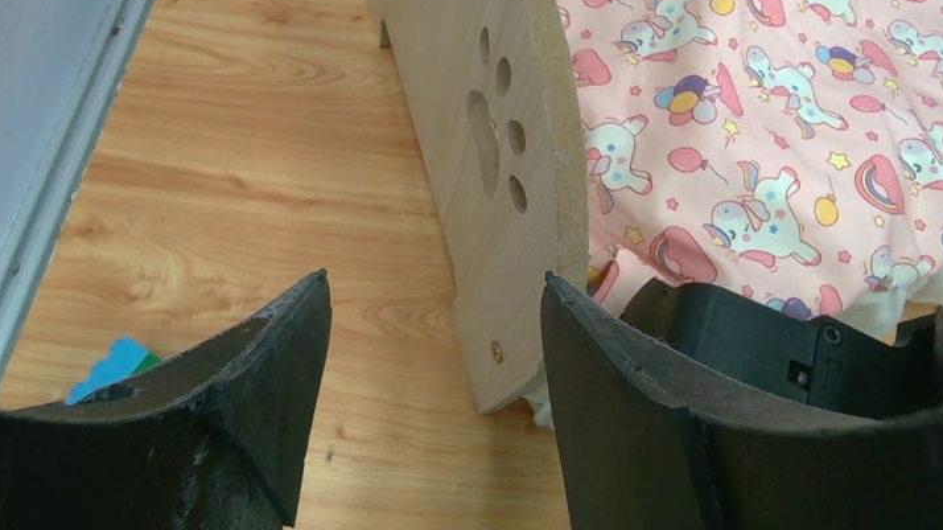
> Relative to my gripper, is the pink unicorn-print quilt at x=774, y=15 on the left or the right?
Right.
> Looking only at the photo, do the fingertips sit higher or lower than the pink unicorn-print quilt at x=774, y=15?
Lower.
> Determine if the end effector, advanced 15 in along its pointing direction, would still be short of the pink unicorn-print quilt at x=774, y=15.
Nope.
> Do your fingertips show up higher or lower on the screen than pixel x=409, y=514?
Higher.
